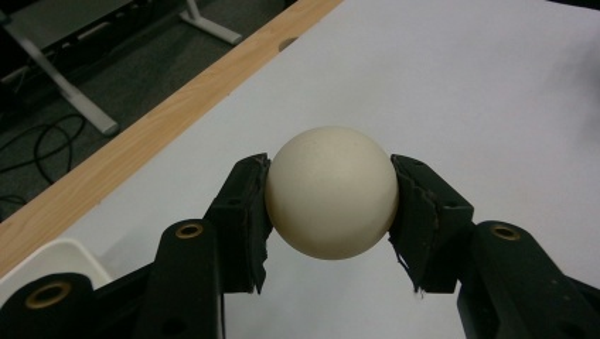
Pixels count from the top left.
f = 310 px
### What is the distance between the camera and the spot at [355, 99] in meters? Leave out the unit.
0.380

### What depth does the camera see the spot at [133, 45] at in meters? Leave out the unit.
1.730

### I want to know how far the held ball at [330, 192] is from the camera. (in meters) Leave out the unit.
0.077

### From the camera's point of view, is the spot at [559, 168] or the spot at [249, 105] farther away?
spot at [249, 105]

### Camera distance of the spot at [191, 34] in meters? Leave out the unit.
1.724

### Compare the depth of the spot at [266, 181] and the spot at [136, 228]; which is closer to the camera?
spot at [266, 181]

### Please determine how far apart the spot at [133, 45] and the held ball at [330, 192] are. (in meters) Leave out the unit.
2.035

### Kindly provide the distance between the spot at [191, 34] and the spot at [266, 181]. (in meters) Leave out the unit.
1.902

